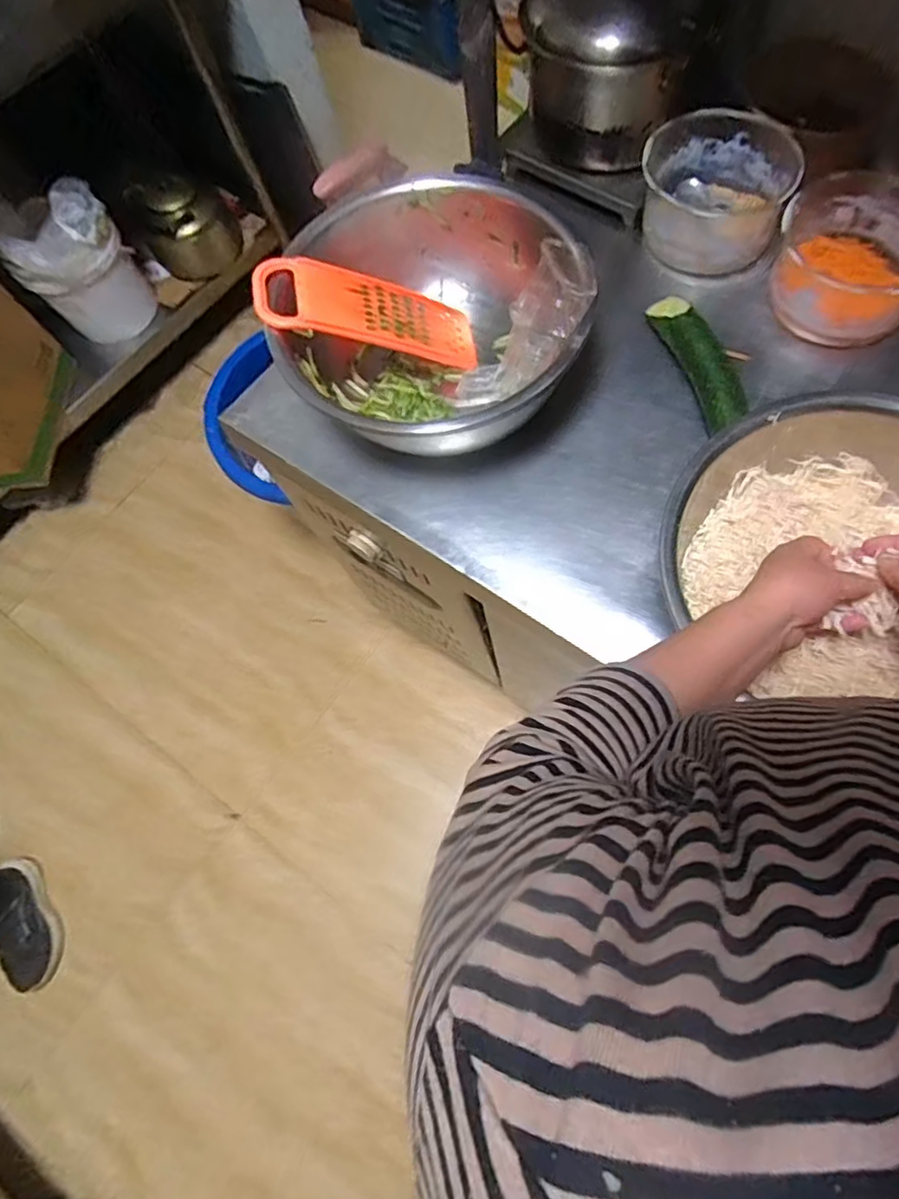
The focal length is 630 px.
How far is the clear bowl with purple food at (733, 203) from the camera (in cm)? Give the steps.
Edge pixels: (722, 108), (722, 277)
Physical size ≈ 20.5 cm
Size in pixels = 277 - 108 = 169 px
Depth = focal length × physical size / size in pixels = 630 × 20.5 / 169 = 76.4 cm
